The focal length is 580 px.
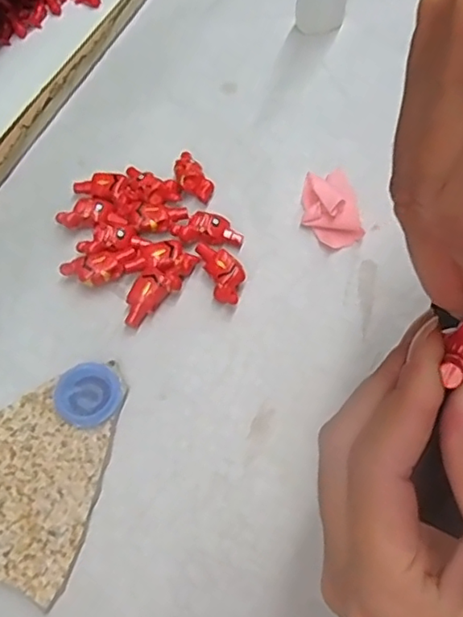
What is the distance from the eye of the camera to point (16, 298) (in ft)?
0.994

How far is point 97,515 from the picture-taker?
0.251 meters

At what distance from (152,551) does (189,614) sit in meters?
0.029

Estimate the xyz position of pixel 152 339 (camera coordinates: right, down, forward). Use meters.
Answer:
(-0.040, 0.015, 0.291)

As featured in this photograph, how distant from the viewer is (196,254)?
308 millimetres

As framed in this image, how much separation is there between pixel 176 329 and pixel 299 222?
0.304ft

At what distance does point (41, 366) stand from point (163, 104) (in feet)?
0.608

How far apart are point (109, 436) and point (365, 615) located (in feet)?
0.491

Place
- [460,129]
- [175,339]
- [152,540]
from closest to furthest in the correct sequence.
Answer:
[460,129], [152,540], [175,339]

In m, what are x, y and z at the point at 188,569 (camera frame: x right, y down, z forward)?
(-0.018, 0.107, 0.240)

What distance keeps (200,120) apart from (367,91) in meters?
0.110

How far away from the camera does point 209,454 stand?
0.261 metres

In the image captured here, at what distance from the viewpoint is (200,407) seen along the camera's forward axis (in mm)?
272

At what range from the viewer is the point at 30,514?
24.6 cm

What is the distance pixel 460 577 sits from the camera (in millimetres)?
148

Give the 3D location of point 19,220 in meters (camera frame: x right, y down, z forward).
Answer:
(-0.120, -0.050, 0.328)

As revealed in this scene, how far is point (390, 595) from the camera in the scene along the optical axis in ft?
0.457

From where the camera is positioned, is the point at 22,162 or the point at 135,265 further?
the point at 22,162

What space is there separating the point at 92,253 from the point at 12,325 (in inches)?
2.11

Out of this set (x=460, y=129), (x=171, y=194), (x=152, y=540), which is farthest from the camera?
(x=171, y=194)

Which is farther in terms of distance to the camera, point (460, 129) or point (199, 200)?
point (199, 200)

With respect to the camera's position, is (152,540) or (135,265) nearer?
(152,540)

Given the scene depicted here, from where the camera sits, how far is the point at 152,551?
0.246 metres
